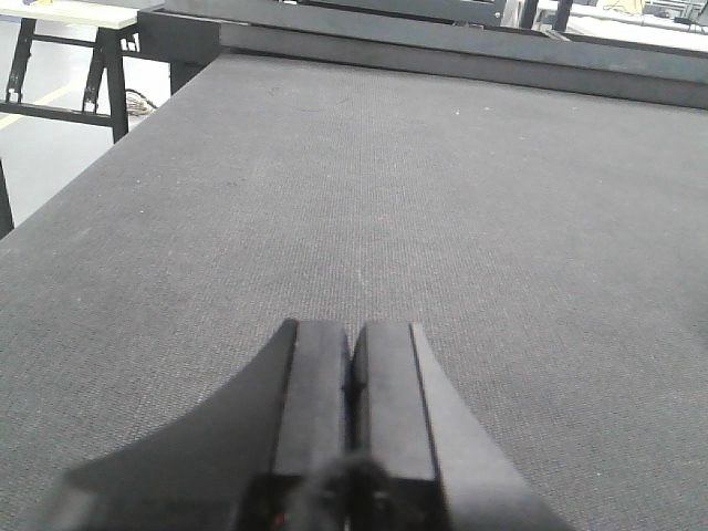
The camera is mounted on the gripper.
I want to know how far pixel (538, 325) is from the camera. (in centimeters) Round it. 34 cm
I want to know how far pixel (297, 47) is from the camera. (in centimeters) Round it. 105 cm
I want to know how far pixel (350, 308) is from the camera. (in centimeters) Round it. 34 cm
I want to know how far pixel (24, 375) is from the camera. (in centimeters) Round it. 26 cm
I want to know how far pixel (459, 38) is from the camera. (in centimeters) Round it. 107 cm
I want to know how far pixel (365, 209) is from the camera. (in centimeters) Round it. 47 cm
